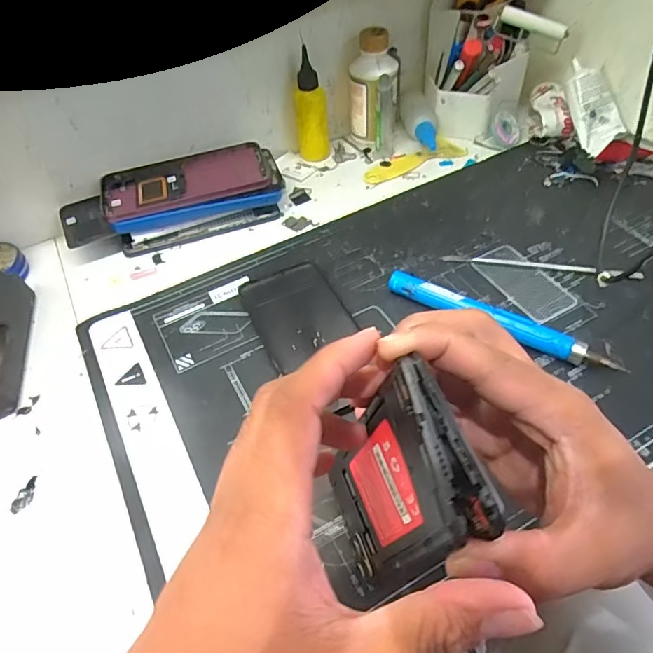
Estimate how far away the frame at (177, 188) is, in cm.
52.3
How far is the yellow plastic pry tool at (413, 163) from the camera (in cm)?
58.5
